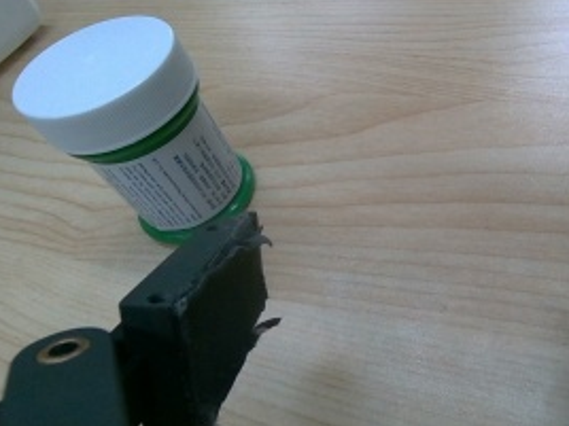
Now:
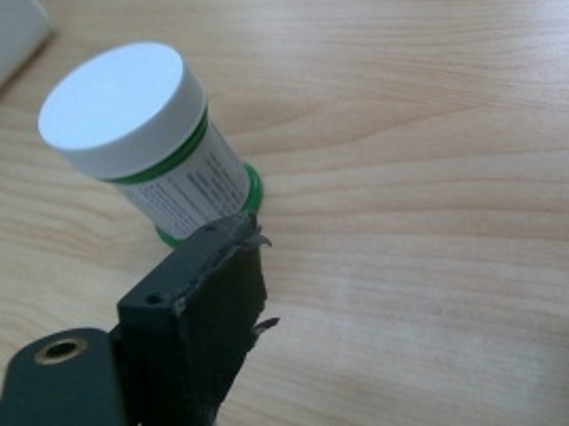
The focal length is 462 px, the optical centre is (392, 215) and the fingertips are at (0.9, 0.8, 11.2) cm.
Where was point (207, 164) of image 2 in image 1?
[196, 146]
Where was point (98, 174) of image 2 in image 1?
[73, 150]
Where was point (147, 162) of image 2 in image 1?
[130, 137]
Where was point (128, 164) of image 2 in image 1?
[108, 138]
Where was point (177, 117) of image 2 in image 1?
[166, 87]
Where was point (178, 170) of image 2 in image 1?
[164, 150]
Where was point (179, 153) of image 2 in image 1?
[166, 131]
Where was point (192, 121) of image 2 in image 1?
[181, 96]
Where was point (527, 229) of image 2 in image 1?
[538, 223]
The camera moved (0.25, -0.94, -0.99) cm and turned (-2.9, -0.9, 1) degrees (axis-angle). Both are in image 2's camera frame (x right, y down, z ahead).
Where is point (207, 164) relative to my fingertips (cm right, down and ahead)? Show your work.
Same point in image 1: (196, 146)
Lens distortion: small
Without the rotation = (196, 146) rotated by (2.9, 0.9, -1) degrees = (201, 126)
Disparity in y = 126 - 164 = -38 px
Pixels from centre = 126 - 215 = -89 px
Depth = (focal length * move down - pixels from centre * move ahead) / disparity = (462 * (-0.94) - (-89) * (-0.99)) / (-38) = (-434.28 - 88.11) / (-38) = -522.39 / (-38) = 13.7 cm
Right of the camera = (x - centre x) * depth / focal length = (207 - 392) * 13.7 / 462 = -5.5 cm
Down from the camera = (y - centre y) * depth / focal length = (164 - 215) * 13.7 / 462 = -1.5 cm
From the fingertips = (right, down, depth) - fingertips = (-5.5, -1.5, 13.7) - (0.9, 0.8, 11.2) = (-6.4, -2.3, 2.5) cm
Would closing now pinch that exact spot? no
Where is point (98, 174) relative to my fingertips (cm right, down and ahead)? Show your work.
Same point in image 1: (73, 150)
Lens distortion: small
Without the rotation = (73, 150) rotated by (2.9, 0.9, -1) degrees = (80, 132)
Disparity in y = 132 - 174 = -42 px
Pixels from centre = 132 - 215 = -83 px
Depth = (focal length * move down - pixels from centre * move ahead) / disparity = (462 * (-0.94) - (-83) * (-0.99)) / (-42) = (-434.28 - 82.17) / (-42) = -516.45 / (-42) = 12.3 cm
Right of the camera = (x - centre x) * depth / focal length = (98 - 392) * 12.3 / 462 = -7.8 cm
Down from the camera = (y - centre y) * depth / focal length = (174 - 215) * 12.3 / 462 = -1.1 cm
From the fingertips = (right, down, depth) - fingertips = (-7.8, -1.1, 12.3) - (0.9, 0.8, 11.2) = (-8.7, -1.9, 1.1) cm
Would closing now pinch that exact spot? no
